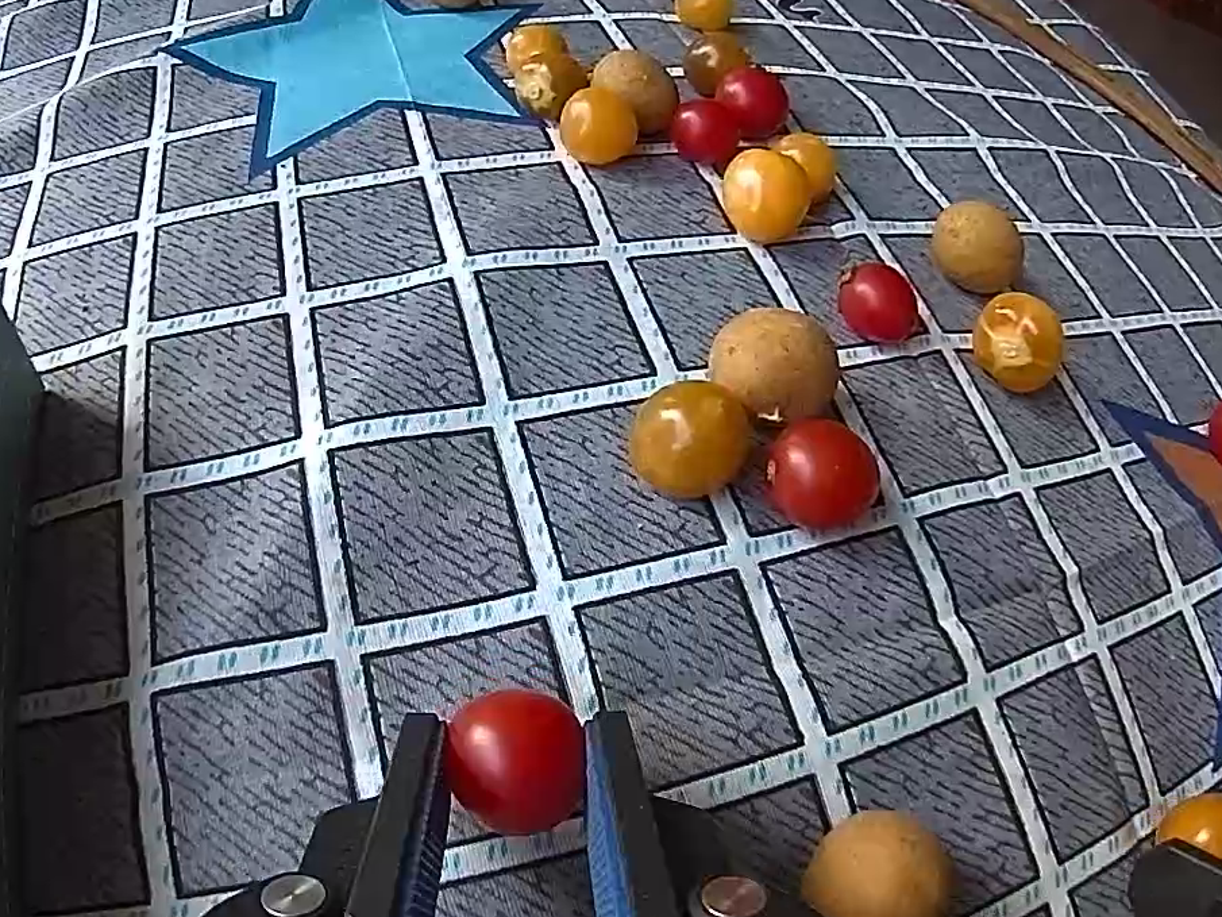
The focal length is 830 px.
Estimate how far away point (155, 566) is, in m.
0.152
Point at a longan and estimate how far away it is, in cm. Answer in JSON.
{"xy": [775, 365], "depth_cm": 15.8}
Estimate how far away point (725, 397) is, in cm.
15.6
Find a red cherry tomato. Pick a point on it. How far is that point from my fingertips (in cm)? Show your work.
Where the fingertips would meet: at (515, 739), depth ≈ 13.1 cm
Red cherry tomato: at (516, 759), depth ≈ 11.4 cm
Ahead = object depth - fingertip depth = 11.4 - 13.1 = -1.7 cm
Right of the fingertips ≈ 0.0 cm
Down from the fingertips ≈ -0.1 cm
Distance = sqrt(ahead^2 + right^2 + down^2) = sqrt((-1.7)^2 + 0.0^2 + (-0.1)^2) = 1.7 cm
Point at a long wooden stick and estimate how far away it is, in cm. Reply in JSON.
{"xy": [1049, 47], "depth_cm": 30.3}
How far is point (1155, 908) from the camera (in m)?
0.112
